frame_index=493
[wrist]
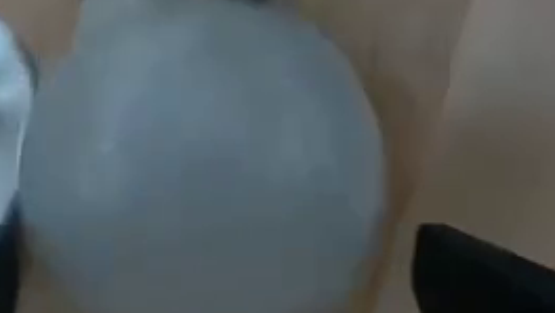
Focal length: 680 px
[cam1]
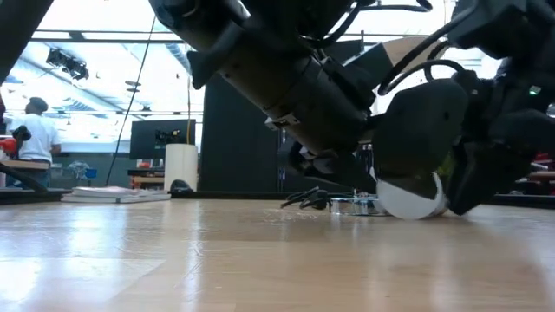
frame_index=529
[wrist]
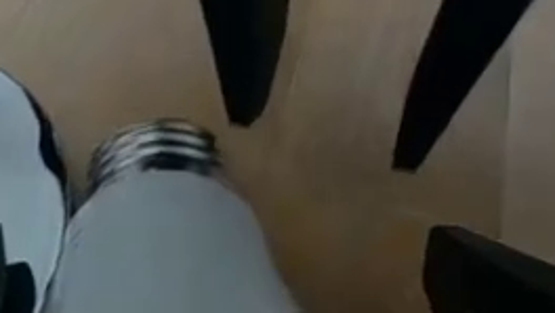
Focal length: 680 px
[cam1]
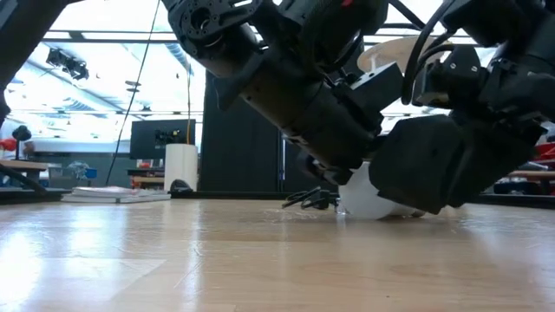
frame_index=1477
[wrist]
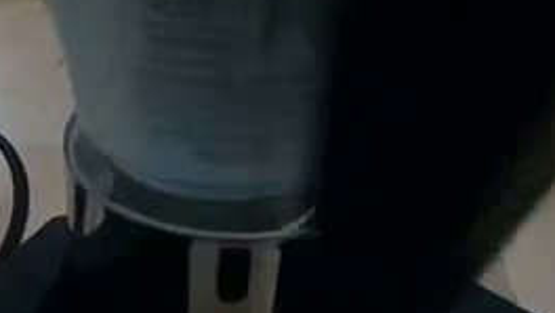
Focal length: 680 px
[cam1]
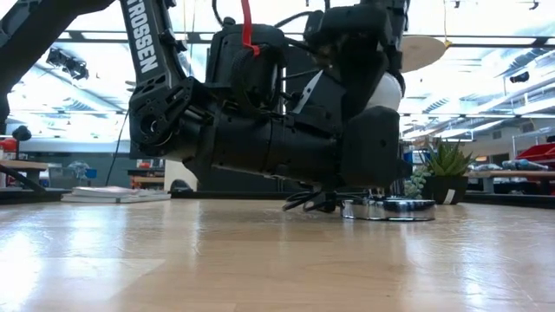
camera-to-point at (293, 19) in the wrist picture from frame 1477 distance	0.056 meters.
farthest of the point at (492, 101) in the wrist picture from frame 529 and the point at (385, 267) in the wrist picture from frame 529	The point at (492, 101) in the wrist picture from frame 529.
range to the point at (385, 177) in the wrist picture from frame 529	0.142 meters.
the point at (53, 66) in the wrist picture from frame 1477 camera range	0.301 meters.
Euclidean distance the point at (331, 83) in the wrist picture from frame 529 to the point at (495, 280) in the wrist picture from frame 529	0.074 meters.
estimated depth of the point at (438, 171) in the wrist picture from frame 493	0.169 meters.
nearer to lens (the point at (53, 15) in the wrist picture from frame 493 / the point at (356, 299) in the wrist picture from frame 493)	The point at (356, 299) in the wrist picture from frame 493.
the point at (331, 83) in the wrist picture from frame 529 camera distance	0.156 meters.
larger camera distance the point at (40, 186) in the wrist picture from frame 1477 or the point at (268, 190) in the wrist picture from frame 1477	The point at (40, 186) in the wrist picture from frame 1477.
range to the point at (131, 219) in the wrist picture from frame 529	0.094 meters.
